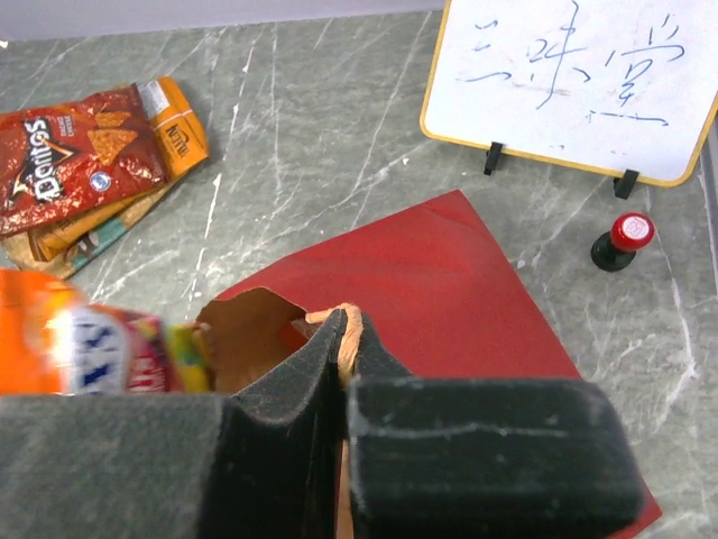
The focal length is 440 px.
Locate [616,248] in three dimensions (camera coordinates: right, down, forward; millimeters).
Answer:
(252, -18, 444)

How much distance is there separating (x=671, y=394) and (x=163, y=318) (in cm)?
57.8

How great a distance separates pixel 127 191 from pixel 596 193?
58.3cm

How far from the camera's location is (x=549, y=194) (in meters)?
0.518

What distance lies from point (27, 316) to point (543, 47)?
0.521 m

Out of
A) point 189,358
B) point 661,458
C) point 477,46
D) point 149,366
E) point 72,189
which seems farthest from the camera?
point 72,189

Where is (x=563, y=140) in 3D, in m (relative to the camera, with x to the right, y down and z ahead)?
(0.220, -0.140, 0.492)

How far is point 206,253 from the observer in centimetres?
57.9

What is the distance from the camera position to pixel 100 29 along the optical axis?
0.760 metres

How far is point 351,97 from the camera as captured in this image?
2.023 ft

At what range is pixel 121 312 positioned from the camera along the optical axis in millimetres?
262

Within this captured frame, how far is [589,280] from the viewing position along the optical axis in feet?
1.569

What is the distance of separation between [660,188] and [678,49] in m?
0.142

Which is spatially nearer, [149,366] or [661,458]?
[149,366]

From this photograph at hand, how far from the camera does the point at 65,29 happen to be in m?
0.771

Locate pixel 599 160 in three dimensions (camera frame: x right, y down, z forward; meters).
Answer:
(0.257, -0.117, 0.484)

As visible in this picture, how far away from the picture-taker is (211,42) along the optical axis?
2.311 feet

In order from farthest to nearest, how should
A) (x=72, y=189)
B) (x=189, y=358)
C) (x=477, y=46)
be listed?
(x=72, y=189) > (x=477, y=46) > (x=189, y=358)

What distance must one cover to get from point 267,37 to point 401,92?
24.8 centimetres

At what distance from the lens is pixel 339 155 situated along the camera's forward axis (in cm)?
59.0

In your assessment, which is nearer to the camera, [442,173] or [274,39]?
[442,173]

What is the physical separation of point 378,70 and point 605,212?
0.357m

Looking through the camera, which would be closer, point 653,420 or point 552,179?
point 653,420
